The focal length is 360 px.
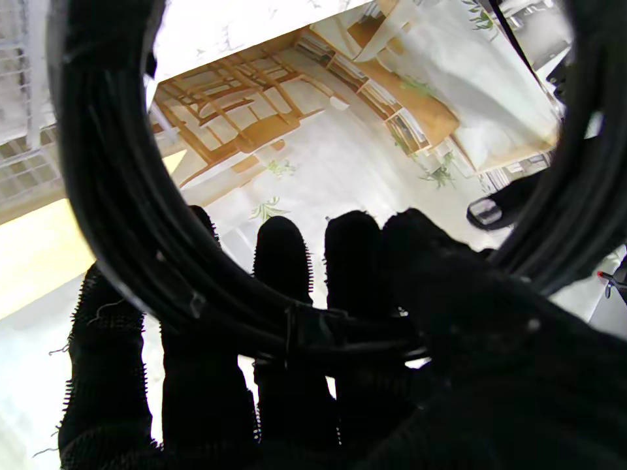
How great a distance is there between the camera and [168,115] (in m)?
0.729

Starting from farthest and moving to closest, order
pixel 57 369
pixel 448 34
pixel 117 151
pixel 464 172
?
pixel 448 34 > pixel 464 172 > pixel 57 369 > pixel 117 151

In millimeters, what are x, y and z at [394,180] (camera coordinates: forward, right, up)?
(896, 198, 135)

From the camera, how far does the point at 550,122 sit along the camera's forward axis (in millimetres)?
1213

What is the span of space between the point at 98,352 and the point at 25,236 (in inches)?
6.31

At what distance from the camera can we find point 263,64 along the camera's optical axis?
0.922 metres

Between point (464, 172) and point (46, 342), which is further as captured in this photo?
point (464, 172)

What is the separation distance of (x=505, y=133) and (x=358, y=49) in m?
0.536

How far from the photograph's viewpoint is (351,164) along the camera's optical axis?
2.809 ft

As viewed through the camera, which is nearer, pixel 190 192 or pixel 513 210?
pixel 513 210

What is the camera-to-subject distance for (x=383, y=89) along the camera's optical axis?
1028mm

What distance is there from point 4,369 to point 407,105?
3.450 ft

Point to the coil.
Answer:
(161,261)

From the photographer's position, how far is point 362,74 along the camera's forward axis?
1.045 metres

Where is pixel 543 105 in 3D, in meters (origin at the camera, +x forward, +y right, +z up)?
(1.210, 0.756, 0.427)

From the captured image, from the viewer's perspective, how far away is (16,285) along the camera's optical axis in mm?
271

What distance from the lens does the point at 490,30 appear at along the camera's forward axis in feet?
3.908

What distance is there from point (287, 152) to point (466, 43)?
806mm
